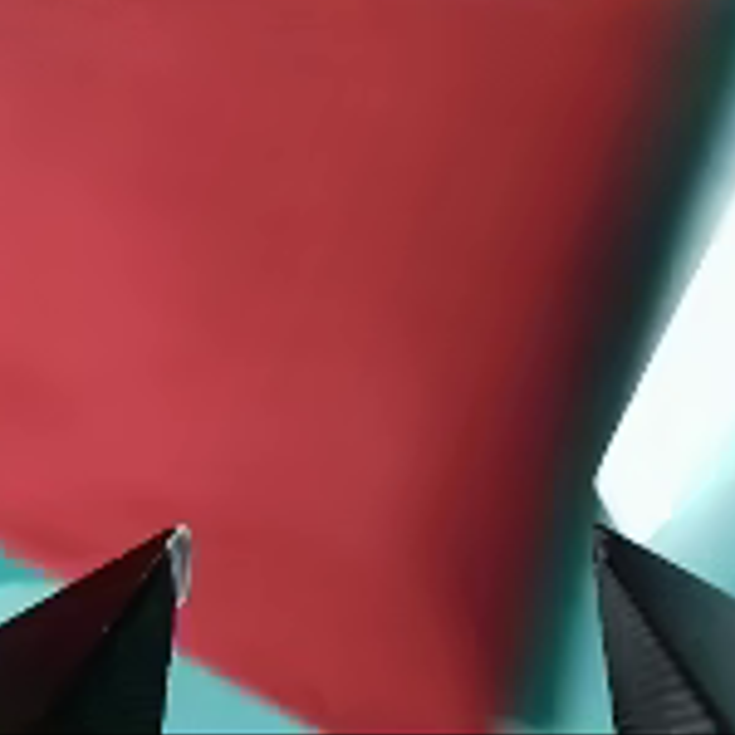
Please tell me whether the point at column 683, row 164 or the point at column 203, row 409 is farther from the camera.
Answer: the point at column 203, row 409
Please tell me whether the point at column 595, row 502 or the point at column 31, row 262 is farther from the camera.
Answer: the point at column 31, row 262
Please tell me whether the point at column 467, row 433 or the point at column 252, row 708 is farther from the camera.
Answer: the point at column 252, row 708
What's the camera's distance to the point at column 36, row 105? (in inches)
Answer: 12.3 inches
